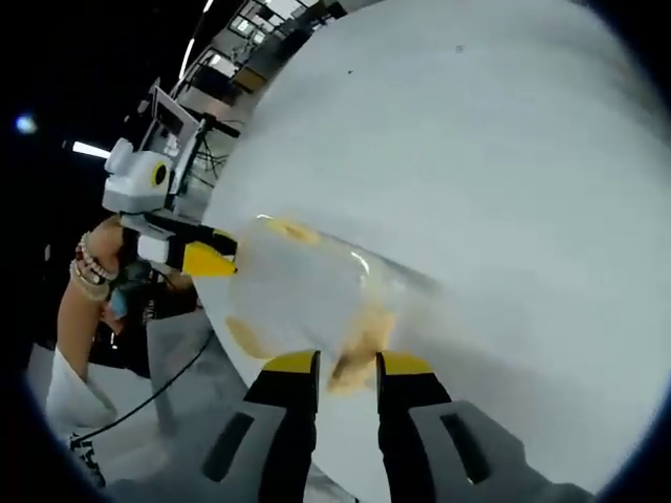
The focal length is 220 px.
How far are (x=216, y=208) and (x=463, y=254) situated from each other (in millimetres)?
628

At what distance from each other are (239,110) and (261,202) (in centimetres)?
558.1

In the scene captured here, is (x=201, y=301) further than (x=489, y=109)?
Yes

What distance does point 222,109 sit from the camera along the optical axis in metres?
4.06

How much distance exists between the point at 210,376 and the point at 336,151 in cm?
44.5

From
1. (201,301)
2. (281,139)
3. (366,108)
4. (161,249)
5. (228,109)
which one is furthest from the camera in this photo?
(228,109)

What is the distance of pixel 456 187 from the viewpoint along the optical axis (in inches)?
6.62

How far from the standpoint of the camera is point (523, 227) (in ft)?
0.41

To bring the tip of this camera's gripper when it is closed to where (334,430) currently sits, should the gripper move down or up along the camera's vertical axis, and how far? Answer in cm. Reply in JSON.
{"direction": "down", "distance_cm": 13.2}

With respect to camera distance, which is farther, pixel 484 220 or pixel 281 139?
pixel 281 139

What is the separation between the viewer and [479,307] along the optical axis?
0.14 metres

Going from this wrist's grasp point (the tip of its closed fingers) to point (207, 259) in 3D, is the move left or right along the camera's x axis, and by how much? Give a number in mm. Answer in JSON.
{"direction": "left", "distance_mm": 126}

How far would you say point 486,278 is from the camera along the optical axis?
0.14 m

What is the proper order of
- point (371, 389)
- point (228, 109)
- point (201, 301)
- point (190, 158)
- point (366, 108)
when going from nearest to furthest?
point (371, 389), point (366, 108), point (201, 301), point (190, 158), point (228, 109)

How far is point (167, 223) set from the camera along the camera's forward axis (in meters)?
0.19

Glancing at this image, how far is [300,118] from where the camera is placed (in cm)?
37.2

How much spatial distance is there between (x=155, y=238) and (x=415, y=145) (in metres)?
0.26

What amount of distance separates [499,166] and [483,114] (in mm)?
68

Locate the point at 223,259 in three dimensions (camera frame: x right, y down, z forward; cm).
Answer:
(-10.3, 0.4, 17.2)

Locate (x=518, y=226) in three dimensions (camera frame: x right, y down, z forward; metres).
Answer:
(0.133, -0.021, 0.129)

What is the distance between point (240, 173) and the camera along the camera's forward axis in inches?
19.55

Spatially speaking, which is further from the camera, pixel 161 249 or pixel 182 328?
pixel 182 328

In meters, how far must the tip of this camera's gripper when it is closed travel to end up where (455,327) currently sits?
0.07

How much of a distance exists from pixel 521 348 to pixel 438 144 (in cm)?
19.5

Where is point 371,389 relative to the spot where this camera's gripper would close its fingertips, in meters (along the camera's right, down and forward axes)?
(0.014, 0.066, 0.046)

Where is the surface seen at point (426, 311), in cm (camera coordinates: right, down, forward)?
(6.5, 4.5, 16.4)

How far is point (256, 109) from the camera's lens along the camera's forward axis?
62.4cm
